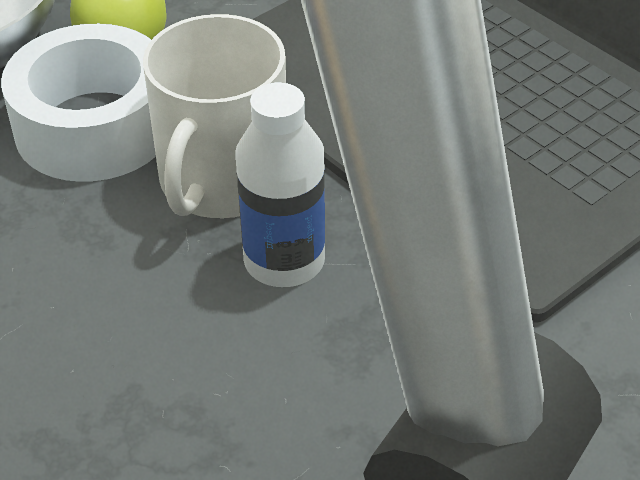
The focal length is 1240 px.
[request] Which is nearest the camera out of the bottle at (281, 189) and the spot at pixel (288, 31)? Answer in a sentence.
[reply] Comparing the bottle at (281, 189) with the spot at pixel (288, 31), the nearer to the camera is the bottle at (281, 189).
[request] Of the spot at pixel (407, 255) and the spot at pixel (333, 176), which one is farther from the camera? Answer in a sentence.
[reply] Looking at the spot at pixel (333, 176) and the spot at pixel (407, 255), the one further back is the spot at pixel (333, 176).
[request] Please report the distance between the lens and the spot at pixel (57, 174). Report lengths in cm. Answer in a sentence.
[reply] Along the camera's viewing axis, the spot at pixel (57, 174) is 83.1 cm out.
